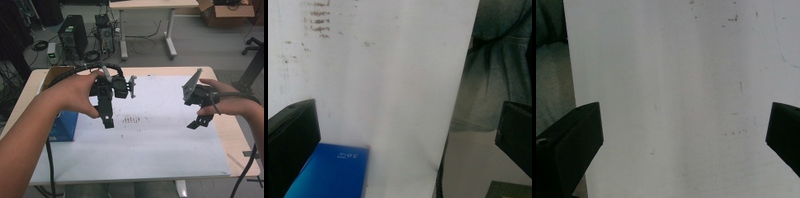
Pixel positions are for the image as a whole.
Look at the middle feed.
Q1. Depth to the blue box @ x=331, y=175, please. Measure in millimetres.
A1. approximately 264 millimetres

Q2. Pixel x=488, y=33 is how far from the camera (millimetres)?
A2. approximately 443 millimetres

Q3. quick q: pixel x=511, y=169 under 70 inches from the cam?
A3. yep

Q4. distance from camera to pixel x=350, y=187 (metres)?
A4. approximately 0.251 metres

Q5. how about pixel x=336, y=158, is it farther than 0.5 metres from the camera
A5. nope

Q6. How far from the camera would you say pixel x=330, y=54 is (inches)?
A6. approximately 11.4 inches

